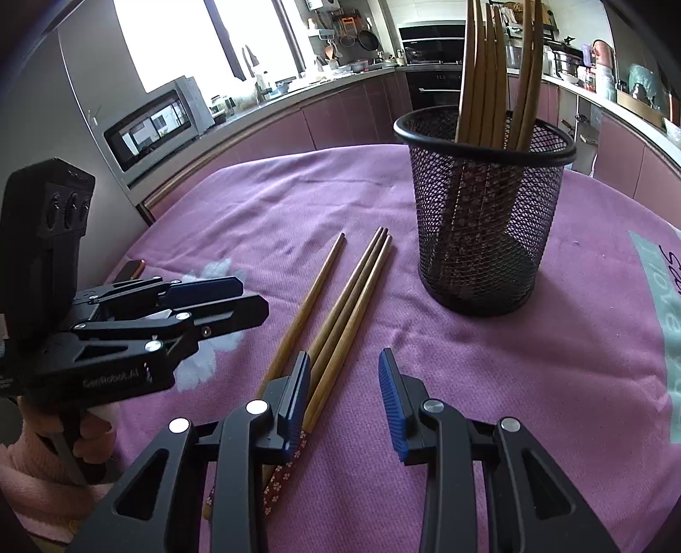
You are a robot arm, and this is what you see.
Depth of the point at (349, 154) from the viewer? Measure in centimetres. 30.0 cm
Report the depth value at the point at (301, 72). Measure in centimetres. 154.4 cm
is the camera less than 20 cm away from the point at (278, 497)
True or false? true
Give me the depth of the point at (505, 183). Measure in centimetres. 7.4 cm
The point at (387, 129) — depth? Measure in centimetres. 162.9 cm
